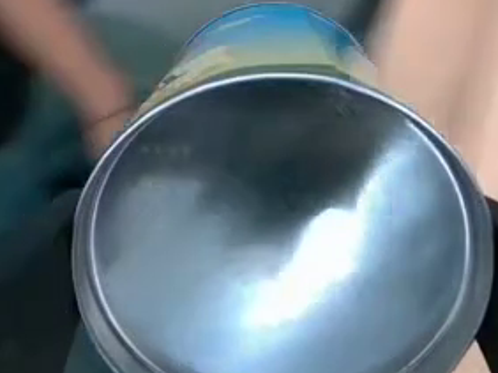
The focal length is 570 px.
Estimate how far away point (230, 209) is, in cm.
9.8
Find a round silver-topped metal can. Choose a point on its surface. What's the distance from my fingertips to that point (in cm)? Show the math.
Where the fingertips would meet: pixel (274, 212), depth ≈ 10.9 cm
Round silver-topped metal can: pixel (283, 234), depth ≈ 9.8 cm
Forward = object depth - fingertip depth = 9.8 - 10.9 = -1.1 cm
Right of the fingertips ≈ 0.0 cm
Down from the fingertips ≈ 0.2 cm
Straight-line distance = sqrt(forward^2 + right^2 + down^2) = sqrt((-1.1)^2 + 0.0^2 + 0.2^2) = 1.1 cm
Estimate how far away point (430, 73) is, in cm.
41.2
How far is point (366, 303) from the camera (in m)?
0.10
